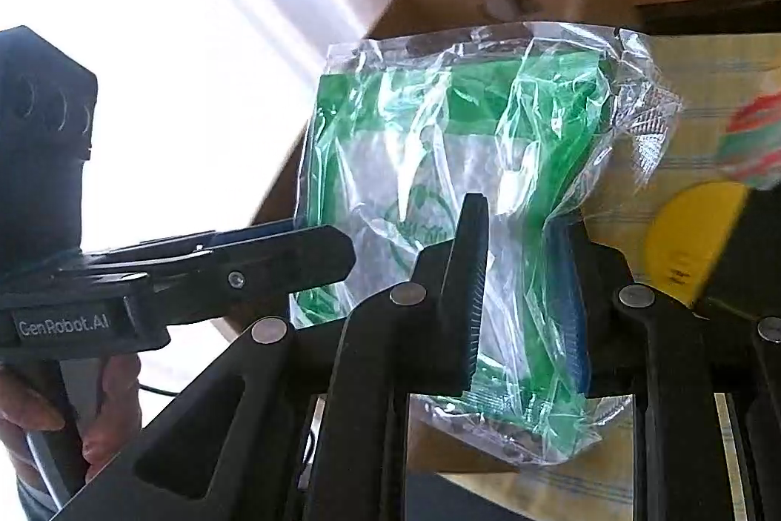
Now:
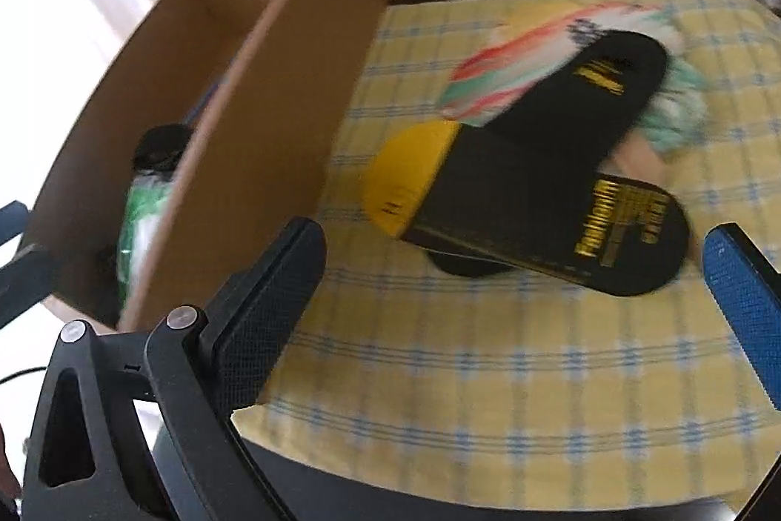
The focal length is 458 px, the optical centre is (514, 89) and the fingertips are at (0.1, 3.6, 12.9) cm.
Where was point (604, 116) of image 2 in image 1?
out of view
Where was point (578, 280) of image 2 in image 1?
out of view
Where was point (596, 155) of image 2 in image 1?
out of view
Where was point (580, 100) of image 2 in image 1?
out of view
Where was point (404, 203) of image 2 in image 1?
[693, 272]
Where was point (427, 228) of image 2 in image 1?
[717, 300]
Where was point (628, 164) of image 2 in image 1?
out of view
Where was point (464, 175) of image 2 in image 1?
[754, 245]
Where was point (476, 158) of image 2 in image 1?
[766, 226]
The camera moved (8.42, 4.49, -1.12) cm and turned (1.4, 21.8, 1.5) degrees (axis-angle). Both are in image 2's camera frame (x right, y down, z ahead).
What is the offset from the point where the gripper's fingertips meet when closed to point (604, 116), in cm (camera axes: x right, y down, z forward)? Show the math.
Match in image 1: out of view, so can't triangulate
Depth by eye: about 29.9 cm
Right of the camera = (x - centre x) * depth / focal length = (604 - 514) * 29.9 / 458 = 5.9 cm
Down from the camera = (y - centre y) * depth / focal length = (116 - 89) * 29.9 / 458 = 1.8 cm
Offset = (right, down, depth) - fingertips = (5.9, 1.8, 29.9) - (0.1, 3.6, 12.9) = (5.8, -1.8, 17.0) cm
Between the fingers? no
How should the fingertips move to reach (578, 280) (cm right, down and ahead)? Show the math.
Match in image 1: out of view, so can't triangulate
Depth by eye: about 23.0 cm
Right of the camera: about 3.4 cm
Down from the camera: about 10.3 cm
Offset = (right, down, depth) - fingertips = (3.4, 10.3, 23.0) - (0.1, 3.6, 12.9) = (3.3, 6.7, 10.1) cm
Between the fingers? no
